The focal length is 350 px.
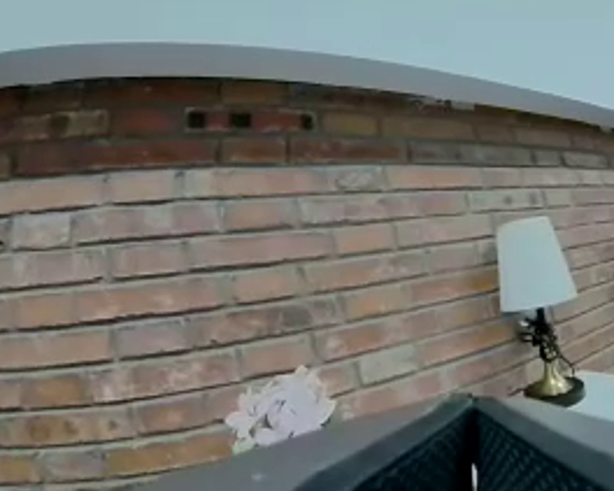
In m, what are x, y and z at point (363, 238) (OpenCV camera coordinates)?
(0.103, -0.013, 0.655)

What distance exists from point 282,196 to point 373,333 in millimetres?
292

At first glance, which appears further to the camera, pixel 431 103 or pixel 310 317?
pixel 431 103

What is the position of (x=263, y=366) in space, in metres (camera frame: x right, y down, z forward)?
(-0.076, 0.196, 0.597)

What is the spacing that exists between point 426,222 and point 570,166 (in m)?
0.519

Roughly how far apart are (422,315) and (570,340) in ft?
1.412

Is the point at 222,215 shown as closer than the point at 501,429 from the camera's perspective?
No

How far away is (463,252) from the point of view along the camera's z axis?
68.0 cm

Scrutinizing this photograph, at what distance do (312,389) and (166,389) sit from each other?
0.236 metres

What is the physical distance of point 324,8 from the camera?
55.5cm

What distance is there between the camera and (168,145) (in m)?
0.633

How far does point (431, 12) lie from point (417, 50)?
0.375ft

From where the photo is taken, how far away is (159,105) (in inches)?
25.19

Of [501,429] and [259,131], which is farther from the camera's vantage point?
[259,131]

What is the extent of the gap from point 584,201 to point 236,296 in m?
0.907

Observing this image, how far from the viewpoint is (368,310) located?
2.082 ft

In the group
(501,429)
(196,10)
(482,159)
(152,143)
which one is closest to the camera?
(501,429)

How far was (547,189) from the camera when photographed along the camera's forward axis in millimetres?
743

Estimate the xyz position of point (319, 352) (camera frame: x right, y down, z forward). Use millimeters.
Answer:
(16, 182, 612)

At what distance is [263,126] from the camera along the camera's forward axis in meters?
0.661

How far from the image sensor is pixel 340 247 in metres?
0.647

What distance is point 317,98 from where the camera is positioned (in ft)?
2.246

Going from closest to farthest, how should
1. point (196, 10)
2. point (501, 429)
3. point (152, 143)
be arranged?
point (501, 429), point (196, 10), point (152, 143)
